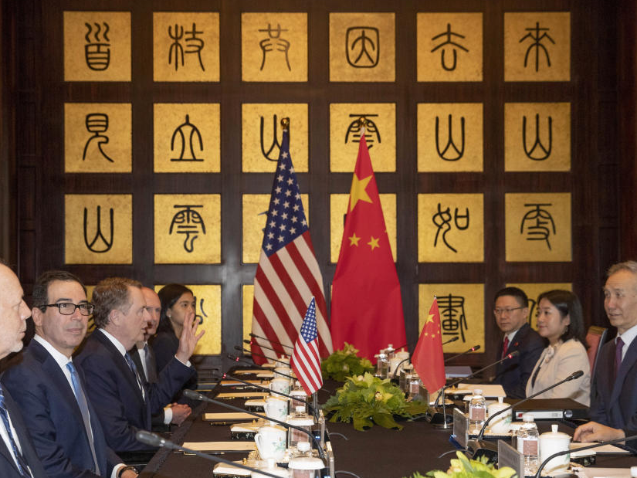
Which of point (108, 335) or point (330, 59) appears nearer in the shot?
point (108, 335)

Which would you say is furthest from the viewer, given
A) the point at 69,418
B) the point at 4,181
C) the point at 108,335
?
the point at 4,181

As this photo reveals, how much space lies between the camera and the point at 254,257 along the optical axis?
6481mm

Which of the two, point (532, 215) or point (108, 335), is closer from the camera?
point (108, 335)

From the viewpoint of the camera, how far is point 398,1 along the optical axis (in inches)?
256

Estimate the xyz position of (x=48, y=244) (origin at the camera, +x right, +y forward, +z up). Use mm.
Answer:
(-2179, 6417, -44)

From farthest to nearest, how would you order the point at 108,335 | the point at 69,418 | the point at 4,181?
1. the point at 4,181
2. the point at 108,335
3. the point at 69,418

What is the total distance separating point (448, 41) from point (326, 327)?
2.56 m

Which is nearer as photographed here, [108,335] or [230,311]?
[108,335]

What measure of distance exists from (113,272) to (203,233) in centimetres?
79

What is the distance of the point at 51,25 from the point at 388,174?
9.75 ft

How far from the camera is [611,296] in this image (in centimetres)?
351

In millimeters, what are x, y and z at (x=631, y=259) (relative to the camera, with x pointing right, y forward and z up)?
(2368, 6020, -152)

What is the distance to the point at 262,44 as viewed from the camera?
21.2 ft

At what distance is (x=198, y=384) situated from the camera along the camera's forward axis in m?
6.32

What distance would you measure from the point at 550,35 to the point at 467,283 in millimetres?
2143

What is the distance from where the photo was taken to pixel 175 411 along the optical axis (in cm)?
448

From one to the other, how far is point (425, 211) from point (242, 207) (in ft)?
4.93

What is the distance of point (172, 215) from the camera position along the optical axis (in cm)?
648

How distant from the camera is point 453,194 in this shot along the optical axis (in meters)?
6.54

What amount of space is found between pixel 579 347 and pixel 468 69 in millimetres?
3066

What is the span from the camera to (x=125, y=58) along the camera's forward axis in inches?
254

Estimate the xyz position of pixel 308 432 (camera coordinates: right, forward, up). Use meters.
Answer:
(-0.03, 2.21, -0.54)
